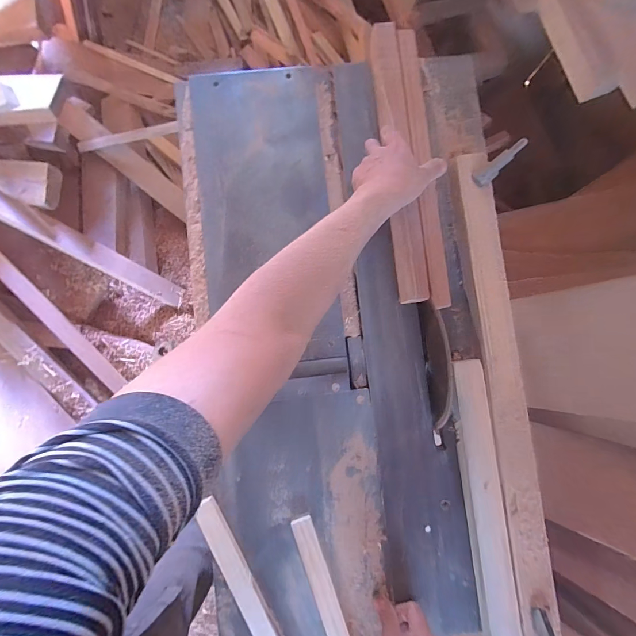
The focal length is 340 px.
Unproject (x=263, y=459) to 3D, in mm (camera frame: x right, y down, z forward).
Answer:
(-82, 213, 513)

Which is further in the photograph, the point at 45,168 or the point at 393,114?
the point at 45,168

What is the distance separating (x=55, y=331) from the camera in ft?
2.787

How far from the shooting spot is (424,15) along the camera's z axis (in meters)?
1.013

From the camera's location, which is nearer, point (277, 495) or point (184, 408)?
point (184, 408)

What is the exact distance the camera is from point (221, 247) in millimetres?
540

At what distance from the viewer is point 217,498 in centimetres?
50.8

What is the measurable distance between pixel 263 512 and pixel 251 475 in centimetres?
5.9

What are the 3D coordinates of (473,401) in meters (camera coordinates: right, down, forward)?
(0.232, 0.125, 0.505)

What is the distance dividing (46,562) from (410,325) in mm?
497

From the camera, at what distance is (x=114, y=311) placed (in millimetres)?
1033

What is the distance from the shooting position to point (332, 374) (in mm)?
531

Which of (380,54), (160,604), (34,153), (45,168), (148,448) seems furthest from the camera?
(34,153)

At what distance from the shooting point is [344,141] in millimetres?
561

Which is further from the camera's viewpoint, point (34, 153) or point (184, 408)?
point (34, 153)

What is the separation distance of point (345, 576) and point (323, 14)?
5.266ft

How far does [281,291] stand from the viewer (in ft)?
0.865

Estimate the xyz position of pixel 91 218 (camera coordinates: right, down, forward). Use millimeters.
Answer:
(-718, -317, 1076)

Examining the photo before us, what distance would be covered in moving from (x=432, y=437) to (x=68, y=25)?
5.658ft

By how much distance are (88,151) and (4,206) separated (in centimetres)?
36.9

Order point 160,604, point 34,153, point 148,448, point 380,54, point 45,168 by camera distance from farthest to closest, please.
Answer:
1. point 34,153
2. point 45,168
3. point 380,54
4. point 160,604
5. point 148,448

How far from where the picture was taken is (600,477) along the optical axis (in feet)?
2.028

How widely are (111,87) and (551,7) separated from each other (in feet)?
4.149
